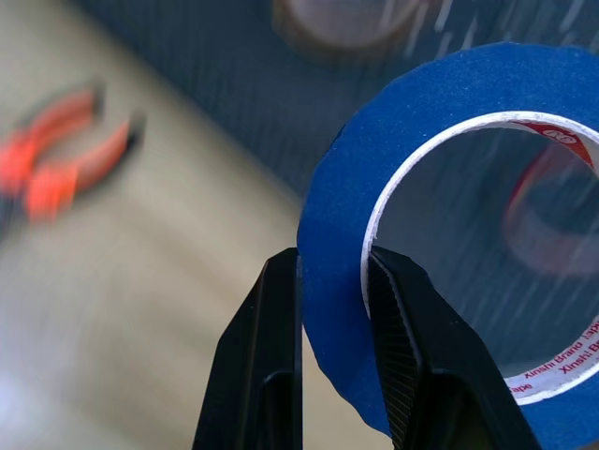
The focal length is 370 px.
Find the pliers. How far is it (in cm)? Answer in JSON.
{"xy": [36, 191], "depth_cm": 23.0}
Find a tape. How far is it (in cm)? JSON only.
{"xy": [529, 88], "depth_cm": 9.5}
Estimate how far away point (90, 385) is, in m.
0.207
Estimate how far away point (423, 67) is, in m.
0.097
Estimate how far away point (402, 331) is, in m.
0.067
